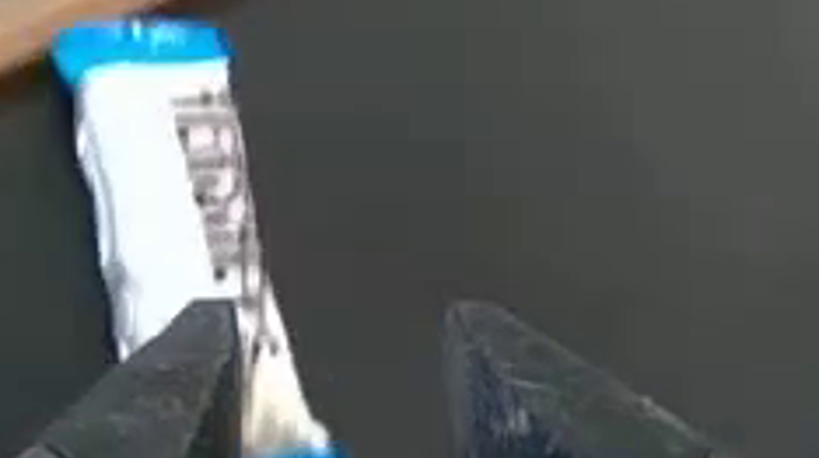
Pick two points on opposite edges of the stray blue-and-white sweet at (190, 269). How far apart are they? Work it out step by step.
True span ≈ 2.8 cm
Endpoints: (109, 292), (261, 250)
Span in the image = √((261 − 109)² + (292 − 250)²) = 158 px
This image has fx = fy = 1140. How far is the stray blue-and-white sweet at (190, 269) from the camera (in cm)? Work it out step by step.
Depth = focal length × true span / span in the image = 1140 × 2.8 / 158 = 20.2 cm
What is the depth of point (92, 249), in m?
0.204
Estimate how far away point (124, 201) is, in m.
0.196
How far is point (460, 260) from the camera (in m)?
0.229
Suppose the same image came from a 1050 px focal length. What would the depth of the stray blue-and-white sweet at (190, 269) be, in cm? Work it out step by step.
Depth = focal length × true span / span in the image = 1050 × 2.8 / 158 = 18.6 cm
